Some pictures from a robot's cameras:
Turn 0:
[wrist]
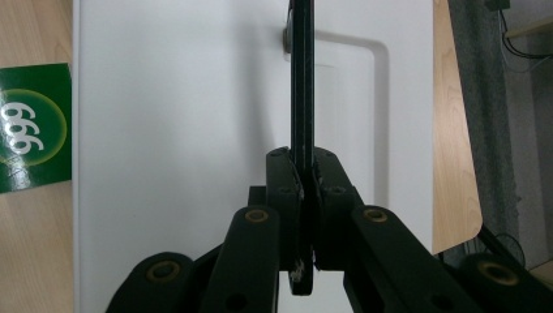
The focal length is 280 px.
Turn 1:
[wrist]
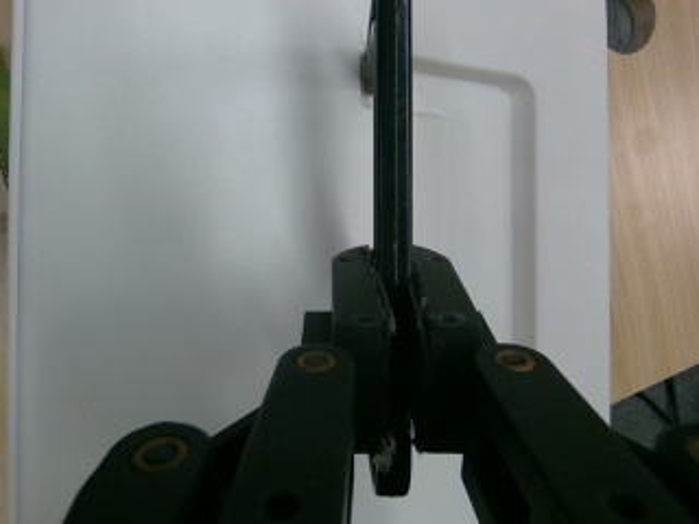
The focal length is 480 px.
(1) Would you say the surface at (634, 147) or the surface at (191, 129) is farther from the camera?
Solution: The surface at (634, 147).
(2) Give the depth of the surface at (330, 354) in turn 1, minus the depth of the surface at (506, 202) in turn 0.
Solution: -121.2 cm.
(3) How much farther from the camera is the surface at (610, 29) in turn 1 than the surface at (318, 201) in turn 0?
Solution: 22.6 cm.
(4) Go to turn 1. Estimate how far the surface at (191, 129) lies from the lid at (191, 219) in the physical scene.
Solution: About 2.9 cm.
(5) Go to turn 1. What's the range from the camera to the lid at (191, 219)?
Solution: About 15.8 cm.
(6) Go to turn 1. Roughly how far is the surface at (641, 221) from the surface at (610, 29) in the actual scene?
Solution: About 12.9 cm.
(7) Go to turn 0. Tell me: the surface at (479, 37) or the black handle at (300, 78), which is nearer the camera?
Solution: The black handle at (300, 78).
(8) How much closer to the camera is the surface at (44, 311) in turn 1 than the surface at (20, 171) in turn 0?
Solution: 6.1 cm.
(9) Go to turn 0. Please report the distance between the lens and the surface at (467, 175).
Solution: About 40.7 cm.
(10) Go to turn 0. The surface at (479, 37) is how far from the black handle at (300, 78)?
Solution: About 146.3 cm.
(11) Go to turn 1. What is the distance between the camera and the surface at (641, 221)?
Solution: About 32.2 cm.
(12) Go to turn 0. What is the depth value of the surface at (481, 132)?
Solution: About 121.7 cm.
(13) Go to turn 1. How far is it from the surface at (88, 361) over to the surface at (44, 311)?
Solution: About 2.0 cm.
